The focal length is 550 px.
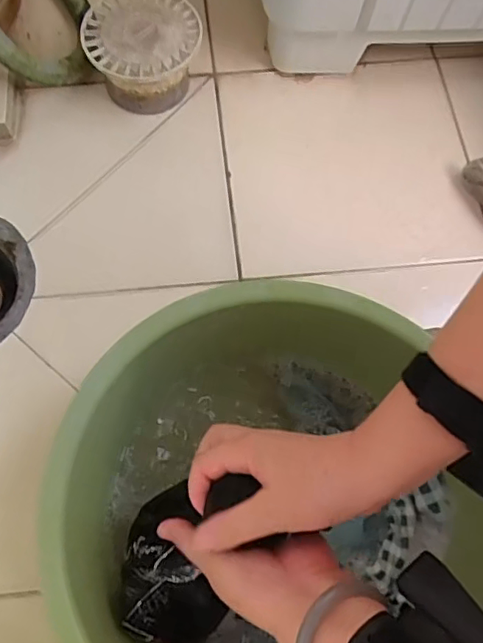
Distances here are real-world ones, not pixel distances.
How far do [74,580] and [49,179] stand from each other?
494mm

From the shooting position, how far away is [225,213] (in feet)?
2.200

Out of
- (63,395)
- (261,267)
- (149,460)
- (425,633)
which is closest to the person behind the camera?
(425,633)

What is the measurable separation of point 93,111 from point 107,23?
0.109 m

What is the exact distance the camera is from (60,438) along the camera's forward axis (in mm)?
432

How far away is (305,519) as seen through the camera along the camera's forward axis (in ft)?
1.101

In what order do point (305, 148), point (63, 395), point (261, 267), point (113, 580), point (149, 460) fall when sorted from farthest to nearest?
point (305, 148), point (261, 267), point (63, 395), point (149, 460), point (113, 580)

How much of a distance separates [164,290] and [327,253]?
197mm

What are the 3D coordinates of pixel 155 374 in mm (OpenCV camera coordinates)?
(-79, 47, 500)

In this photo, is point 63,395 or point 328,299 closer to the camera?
point 328,299

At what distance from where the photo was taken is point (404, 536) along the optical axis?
509 millimetres

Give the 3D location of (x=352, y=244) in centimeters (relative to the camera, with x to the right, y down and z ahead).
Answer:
(13.1, -9.3, 67.1)

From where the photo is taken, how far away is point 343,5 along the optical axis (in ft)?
2.098

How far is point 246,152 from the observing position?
2.282 ft

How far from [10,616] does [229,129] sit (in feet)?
1.916

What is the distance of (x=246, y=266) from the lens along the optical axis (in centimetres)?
65.0

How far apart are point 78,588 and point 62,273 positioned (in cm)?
34.3

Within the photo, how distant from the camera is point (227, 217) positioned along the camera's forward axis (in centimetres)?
67.1

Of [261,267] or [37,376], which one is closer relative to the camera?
[37,376]

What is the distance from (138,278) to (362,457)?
0.380 meters

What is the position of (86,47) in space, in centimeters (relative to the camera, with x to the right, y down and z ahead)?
(-18.7, -33.0, 64.4)

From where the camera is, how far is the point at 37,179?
694 mm

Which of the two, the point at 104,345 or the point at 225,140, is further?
the point at 225,140
